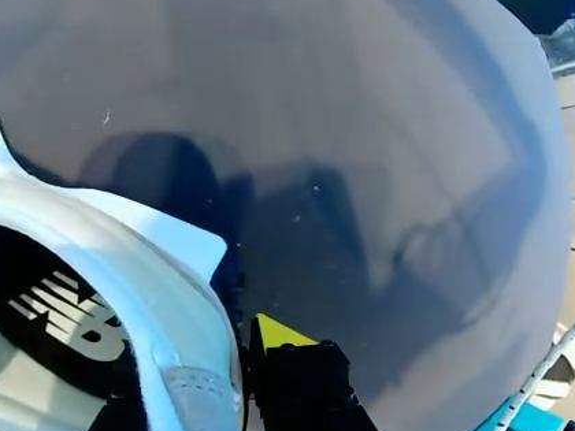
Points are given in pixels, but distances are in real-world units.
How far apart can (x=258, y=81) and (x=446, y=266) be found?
7.50 inches

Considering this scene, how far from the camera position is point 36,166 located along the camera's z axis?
0.107 meters

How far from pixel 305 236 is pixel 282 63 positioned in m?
0.099

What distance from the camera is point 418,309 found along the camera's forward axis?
194 millimetres

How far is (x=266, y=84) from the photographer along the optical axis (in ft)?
0.487

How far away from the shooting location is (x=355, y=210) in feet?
0.556

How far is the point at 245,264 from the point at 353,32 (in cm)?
16.9

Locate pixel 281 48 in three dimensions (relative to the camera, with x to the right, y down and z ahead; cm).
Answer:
(0.0, -9.8, 15.1)

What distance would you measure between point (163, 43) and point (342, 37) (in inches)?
4.53

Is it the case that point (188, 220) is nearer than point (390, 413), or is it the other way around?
point (188, 220)

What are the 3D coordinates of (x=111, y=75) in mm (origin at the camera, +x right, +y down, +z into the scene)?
(-90, -75, 119)

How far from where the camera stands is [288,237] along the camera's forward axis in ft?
0.509

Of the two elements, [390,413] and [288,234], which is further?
[390,413]

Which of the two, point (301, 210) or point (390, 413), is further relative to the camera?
point (390, 413)

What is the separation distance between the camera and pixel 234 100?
5.63 inches

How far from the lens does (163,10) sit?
12.6cm

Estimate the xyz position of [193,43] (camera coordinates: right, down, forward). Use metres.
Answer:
(-0.048, -0.096, 0.134)

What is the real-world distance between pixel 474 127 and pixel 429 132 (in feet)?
0.237

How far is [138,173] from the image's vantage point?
0.418ft

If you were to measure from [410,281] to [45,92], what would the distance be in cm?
25.7

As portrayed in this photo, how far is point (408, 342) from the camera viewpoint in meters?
0.193
